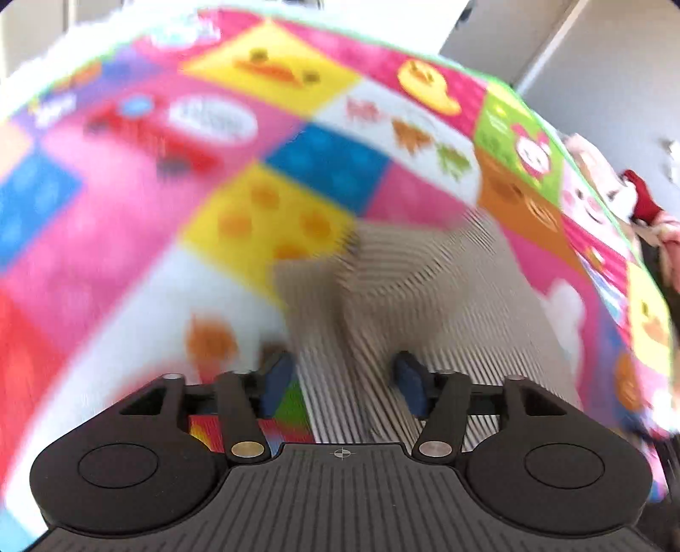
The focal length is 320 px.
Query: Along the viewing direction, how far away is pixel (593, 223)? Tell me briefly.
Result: Close to 44 centimetres.
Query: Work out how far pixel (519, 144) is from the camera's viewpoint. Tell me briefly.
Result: 47 centimetres.
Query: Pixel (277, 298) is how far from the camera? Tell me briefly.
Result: I'd say 18 centimetres.
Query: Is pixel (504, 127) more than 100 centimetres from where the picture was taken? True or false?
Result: False.
